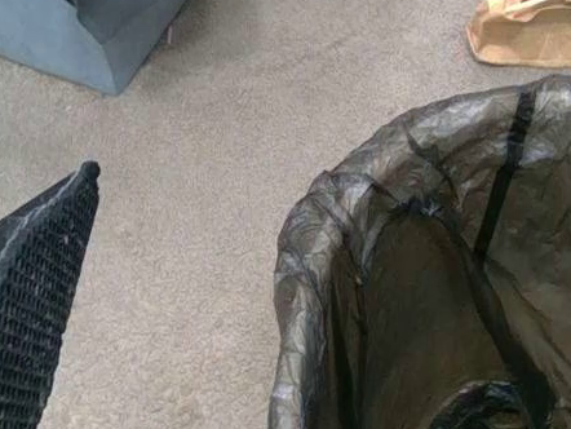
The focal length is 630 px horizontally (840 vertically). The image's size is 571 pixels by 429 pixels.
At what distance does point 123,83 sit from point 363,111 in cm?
29.4

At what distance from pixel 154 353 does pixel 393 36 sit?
40.4 centimetres

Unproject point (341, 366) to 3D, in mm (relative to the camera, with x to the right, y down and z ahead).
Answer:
(29, 56, 322)

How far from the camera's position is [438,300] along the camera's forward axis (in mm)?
405

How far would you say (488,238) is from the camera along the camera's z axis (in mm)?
382

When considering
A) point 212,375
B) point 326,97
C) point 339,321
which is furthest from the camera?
point 326,97

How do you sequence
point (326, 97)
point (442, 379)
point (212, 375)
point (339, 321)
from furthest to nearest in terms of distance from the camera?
1. point (326, 97)
2. point (212, 375)
3. point (442, 379)
4. point (339, 321)

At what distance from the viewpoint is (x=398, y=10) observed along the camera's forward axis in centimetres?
79.1

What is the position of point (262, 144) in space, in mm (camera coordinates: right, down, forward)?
(-24, -60, 707)

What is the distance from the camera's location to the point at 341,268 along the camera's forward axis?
1.011 feet

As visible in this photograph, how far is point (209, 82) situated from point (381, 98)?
210mm

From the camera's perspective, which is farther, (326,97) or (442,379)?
(326,97)

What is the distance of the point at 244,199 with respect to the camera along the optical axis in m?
0.67

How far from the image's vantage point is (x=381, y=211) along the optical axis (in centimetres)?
32.7

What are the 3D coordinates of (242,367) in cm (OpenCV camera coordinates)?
(-3.8, 10.2, 58.1)

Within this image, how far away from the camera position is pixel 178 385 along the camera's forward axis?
58.0 centimetres

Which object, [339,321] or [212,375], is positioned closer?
[339,321]

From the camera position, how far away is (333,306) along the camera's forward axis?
1.001 ft

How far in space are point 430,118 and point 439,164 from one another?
0.02 meters

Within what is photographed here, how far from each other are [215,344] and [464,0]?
46.0cm

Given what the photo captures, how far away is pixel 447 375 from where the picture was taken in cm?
46.1

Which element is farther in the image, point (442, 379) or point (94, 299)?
point (94, 299)

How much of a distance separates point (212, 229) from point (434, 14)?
35.5cm
